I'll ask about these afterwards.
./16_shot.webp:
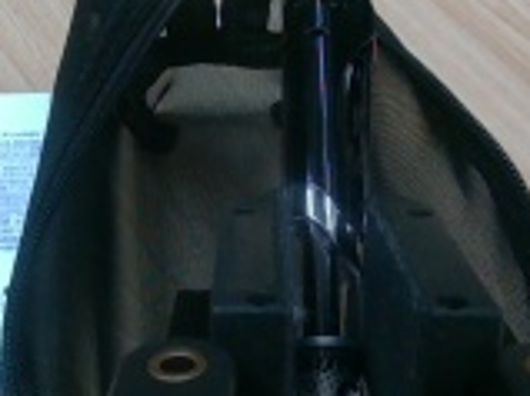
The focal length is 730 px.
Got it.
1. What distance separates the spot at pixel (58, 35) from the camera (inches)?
Maybe 9.5 inches.
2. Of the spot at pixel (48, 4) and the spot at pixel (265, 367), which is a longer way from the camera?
The more distant is the spot at pixel (48, 4).
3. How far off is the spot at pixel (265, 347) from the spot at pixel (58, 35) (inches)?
Around 7.5 inches, point to point.
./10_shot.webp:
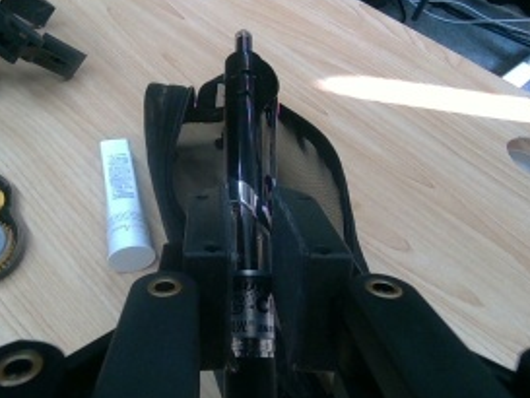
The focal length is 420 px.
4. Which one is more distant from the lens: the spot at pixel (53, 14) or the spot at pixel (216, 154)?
My answer is the spot at pixel (53, 14).
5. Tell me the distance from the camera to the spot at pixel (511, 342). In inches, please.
That's 10.3 inches.
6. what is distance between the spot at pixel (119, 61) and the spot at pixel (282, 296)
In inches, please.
I'd say 12.7 inches.
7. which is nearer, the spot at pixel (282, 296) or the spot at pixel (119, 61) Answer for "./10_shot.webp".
The spot at pixel (282, 296), it seems.
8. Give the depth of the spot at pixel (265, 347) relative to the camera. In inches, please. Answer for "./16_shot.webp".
Around 3.1 inches.
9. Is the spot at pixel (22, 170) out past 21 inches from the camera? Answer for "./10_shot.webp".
nope
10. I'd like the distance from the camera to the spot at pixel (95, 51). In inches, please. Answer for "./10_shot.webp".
Its depth is about 13.9 inches.
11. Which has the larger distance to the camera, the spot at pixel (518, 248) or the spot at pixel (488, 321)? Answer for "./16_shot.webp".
The spot at pixel (518, 248).
